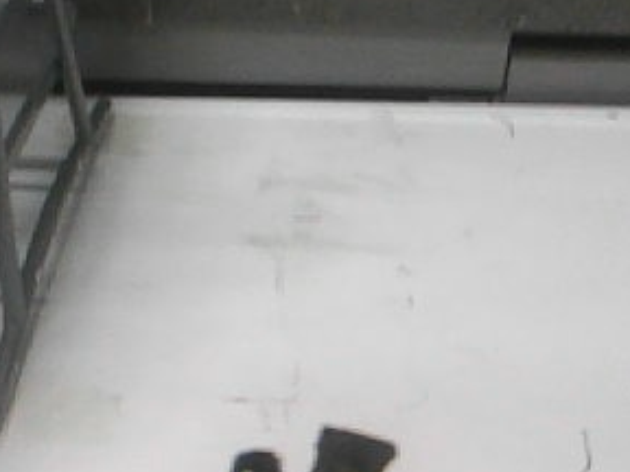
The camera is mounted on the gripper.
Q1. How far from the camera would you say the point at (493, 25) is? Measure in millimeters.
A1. 653 mm

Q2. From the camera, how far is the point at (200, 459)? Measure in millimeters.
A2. 454 mm

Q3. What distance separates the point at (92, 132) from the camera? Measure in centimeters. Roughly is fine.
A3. 63 cm

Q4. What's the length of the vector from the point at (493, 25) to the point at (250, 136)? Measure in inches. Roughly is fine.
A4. 6 in

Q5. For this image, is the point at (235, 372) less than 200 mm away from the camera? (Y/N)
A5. N

